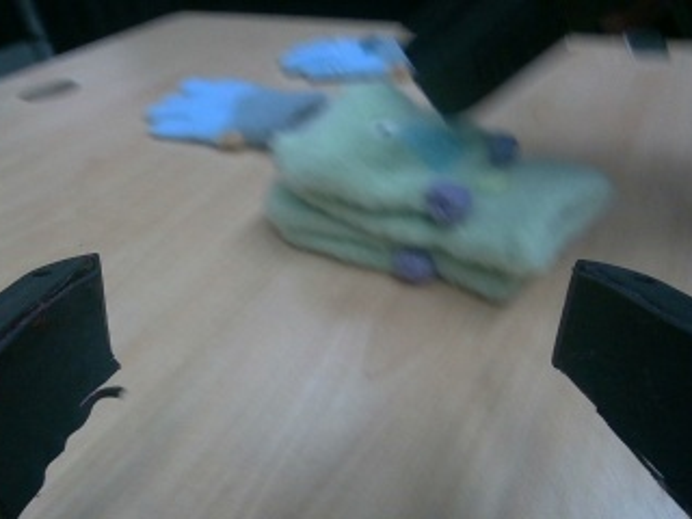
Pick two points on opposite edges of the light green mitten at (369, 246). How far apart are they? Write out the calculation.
True span: about 9.9 cm
Opposite edges: (266, 207), (504, 299)
Span in pixels = sqrt((504 - 266)^2 + (299 - 207)^2) = 255 px
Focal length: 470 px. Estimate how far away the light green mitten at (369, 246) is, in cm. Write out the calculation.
Depth = focal length * true span / span in pixels = 470 * 9.9 / 255 = 18.2 cm
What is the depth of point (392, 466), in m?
0.127
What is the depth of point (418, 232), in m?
0.173
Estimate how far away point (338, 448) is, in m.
0.132
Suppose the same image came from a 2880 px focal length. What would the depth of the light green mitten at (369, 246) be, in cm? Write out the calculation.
Depth = focal length * true span / span in pixels = 2880 * 9.9 / 255 = 111.8 cm
